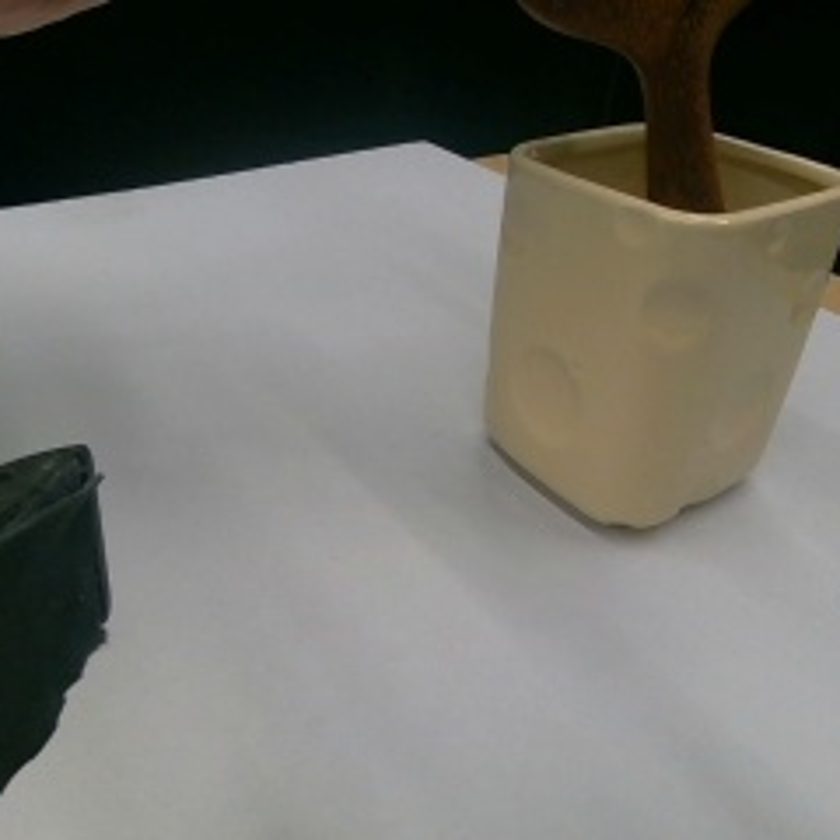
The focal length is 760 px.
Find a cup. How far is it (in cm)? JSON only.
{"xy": [638, 330], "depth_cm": 20.7}
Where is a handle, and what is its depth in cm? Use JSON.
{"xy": [684, 106], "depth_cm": 22.1}
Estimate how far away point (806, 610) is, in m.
0.23
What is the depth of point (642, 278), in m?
0.20
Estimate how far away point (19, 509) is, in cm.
7.3
